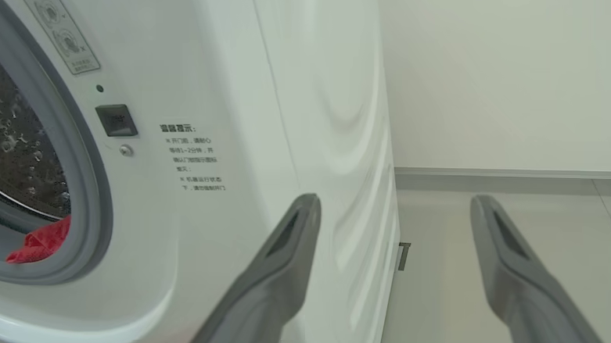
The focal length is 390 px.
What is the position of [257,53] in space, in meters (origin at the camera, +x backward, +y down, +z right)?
(-0.251, -0.072, -0.028)

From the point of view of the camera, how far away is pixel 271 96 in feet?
0.871

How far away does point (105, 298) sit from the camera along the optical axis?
1.312 feet

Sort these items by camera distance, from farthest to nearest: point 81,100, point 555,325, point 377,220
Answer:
point 377,220 > point 81,100 > point 555,325

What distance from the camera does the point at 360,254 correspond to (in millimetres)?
483

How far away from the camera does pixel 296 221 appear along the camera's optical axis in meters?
0.100

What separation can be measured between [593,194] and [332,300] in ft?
2.635

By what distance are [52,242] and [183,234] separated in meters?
0.211

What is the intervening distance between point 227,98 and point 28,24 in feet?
0.460

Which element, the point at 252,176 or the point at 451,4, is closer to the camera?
the point at 252,176

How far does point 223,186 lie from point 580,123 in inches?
31.46

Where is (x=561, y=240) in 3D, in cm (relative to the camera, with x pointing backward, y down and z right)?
(-71.6, 14.2, 53.2)

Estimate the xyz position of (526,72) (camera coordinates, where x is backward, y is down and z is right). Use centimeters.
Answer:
(-73.1, -20.7, 44.5)

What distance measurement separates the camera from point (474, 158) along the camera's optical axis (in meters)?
0.854

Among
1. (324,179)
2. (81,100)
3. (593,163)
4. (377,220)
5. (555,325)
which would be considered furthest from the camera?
(593,163)

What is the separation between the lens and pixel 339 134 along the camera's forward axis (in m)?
0.407

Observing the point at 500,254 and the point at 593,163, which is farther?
the point at 593,163

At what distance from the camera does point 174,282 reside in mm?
319

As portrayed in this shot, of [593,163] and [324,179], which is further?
[593,163]

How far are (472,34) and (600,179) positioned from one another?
20.23 inches

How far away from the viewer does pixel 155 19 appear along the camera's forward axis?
0.708 ft

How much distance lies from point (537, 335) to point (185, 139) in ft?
0.725

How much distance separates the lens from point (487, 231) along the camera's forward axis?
0.090 m
